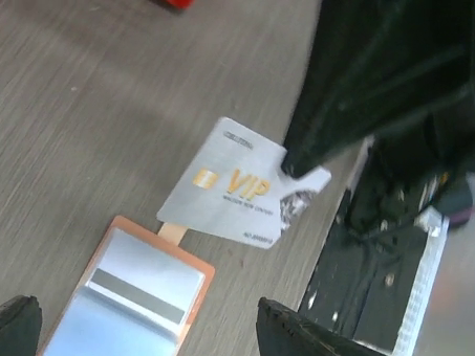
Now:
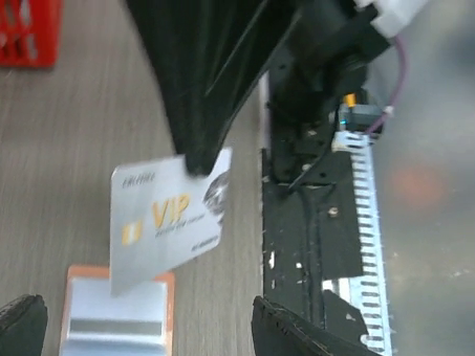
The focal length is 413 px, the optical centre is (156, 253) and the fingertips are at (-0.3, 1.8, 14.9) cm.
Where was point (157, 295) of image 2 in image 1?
[191, 284]
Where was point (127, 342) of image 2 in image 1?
[142, 316]
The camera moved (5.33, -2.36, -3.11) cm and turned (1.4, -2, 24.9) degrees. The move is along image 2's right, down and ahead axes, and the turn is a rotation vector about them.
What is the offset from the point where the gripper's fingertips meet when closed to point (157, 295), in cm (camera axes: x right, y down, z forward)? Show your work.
Match in image 1: (191, 284)
Lens distortion: small
Corrected for the turn = (191, 284) rotated by (-1.4, 2, -24.9) degrees = (217, 273)
Disparity in x = 217 - 157 = 60 px
Pixels from centre = 217 - 156 = 61 px
Depth = (focal length * move right - pixels from centre * move ahead) / disparity = (413 * 5.33 - 61 * (-3.11)) / 60 = (2201.29 - (-189.71)) / 60 = 2391 / 60 = 39.9 cm
Right of the camera = (x - centre x) * depth / focal length = (157 - 156) * 39.9 / 413 = 0.1 cm
Down from the camera = (y - centre y) * depth / focal length = (295 - 253) * 39.9 / 413 = 4.1 cm
From the fingertips = (right, down, depth) - fingertips = (0.1, 4.1, 39.9) - (-0.3, 1.8, 14.9) = (0.4, 2.3, 25.0) cm
If I closed now, would that point be between the fingertips? no
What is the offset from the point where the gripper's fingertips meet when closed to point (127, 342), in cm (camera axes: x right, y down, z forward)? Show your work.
Match in image 1: (142, 316)
Lens distortion: small
Corrected for the turn = (142, 316) rotated by (-1.4, 2, -24.9) degrees = (186, 323)
Disparity in x = 186 - 127 = 59 px
Pixels from centre = 186 - 156 = 30 px
Depth = (focal length * move right - pixels from centre * move ahead) / disparity = (413 * 5.33 - 30 * (-3.11)) / 59 = (2201.29 - (-93.3)) / 59 = 2294.59 / 59 = 38.9 cm
Right of the camera = (x - centre x) * depth / focal length = (127 - 156) * 38.9 / 413 = -2.7 cm
Down from the camera = (y - centre y) * depth / focal length = (342 - 253) * 38.9 / 413 = 8.4 cm
From the fingertips = (right, down, depth) - fingertips = (-2.7, 8.4, 38.9) - (-0.3, 1.8, 14.9) = (-2.4, 6.6, 24.0) cm
If I closed now, would that point be between the fingertips? no
